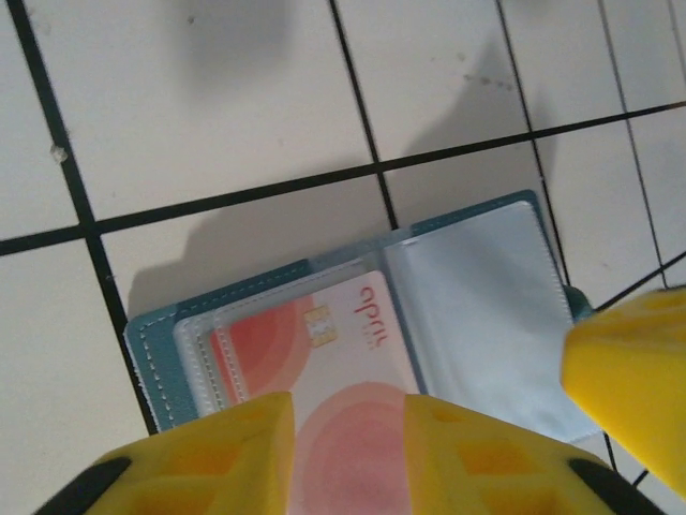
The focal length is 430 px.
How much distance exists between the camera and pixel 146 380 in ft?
0.378

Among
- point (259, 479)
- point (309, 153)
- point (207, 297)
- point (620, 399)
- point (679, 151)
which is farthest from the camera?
point (679, 151)

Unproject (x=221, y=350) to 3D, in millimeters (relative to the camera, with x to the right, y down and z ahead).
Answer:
(-33, 25, 118)

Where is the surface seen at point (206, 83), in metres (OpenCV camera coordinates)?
(-0.042, -0.055, 0.132)

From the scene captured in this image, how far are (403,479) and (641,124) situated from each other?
0.271 metres

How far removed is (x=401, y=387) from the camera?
0.463 feet

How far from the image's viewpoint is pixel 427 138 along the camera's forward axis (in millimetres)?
177

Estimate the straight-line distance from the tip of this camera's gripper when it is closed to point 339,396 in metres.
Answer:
0.038

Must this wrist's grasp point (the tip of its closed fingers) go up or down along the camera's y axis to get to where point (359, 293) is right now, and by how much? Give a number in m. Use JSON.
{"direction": "up", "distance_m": 0.023}

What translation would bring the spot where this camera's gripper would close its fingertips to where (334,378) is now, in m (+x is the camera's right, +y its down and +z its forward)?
(-0.003, 0.002, 0.037)

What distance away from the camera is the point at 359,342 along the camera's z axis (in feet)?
0.446

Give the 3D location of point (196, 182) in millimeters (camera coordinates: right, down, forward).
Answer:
(-44, -23, 128)

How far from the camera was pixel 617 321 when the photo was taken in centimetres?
11.2

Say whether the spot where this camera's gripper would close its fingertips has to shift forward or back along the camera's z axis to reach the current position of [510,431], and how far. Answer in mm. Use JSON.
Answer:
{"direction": "back", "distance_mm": 22}

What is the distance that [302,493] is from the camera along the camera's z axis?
12.2cm

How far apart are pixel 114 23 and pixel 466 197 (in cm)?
14.3

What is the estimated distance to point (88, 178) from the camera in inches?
4.49

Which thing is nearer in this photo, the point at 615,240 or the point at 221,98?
the point at 221,98

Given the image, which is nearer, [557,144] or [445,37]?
[445,37]

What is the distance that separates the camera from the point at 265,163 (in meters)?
0.140

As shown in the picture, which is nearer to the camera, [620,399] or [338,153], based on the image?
[620,399]

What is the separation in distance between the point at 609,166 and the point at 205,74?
9.11 inches

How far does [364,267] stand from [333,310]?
0.064ft

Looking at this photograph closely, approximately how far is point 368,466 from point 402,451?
0.043ft

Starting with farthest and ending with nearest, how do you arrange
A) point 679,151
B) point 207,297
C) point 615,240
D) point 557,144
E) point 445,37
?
point 679,151 → point 615,240 → point 557,144 → point 445,37 → point 207,297

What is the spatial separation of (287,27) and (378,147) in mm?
53

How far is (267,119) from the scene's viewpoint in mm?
142
